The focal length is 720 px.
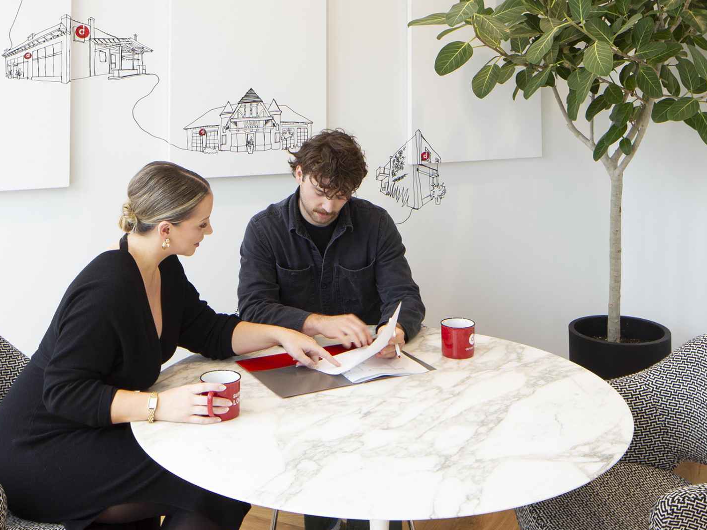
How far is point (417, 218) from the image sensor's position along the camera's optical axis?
10.7ft

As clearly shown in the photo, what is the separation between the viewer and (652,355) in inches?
111

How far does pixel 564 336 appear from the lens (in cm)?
369

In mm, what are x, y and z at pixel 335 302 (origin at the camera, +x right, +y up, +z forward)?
(-63, -126, 2433)

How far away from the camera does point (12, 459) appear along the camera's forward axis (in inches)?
61.9

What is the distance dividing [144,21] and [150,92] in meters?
0.26

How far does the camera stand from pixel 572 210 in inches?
141

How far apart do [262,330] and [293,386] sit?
28cm

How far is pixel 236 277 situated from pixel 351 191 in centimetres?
88

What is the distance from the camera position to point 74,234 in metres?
2.63

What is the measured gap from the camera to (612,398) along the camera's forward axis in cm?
165

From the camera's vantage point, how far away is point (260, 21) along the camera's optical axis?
2.78m

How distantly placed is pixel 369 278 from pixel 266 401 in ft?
2.92

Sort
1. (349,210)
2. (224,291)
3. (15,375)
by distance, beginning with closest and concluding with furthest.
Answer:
(15,375)
(349,210)
(224,291)

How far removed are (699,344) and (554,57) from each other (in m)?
1.33

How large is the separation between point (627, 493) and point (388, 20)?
83.3 inches

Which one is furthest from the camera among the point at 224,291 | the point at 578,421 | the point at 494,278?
the point at 494,278

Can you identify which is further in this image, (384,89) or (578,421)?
(384,89)

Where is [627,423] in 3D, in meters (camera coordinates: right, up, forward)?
(0.57, -0.33, 1.51)

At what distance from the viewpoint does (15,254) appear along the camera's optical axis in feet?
8.37

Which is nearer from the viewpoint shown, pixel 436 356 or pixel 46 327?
pixel 436 356

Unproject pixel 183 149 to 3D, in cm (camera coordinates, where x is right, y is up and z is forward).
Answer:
(-65, 44, 272)

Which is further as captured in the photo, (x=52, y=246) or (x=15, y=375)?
(x=52, y=246)
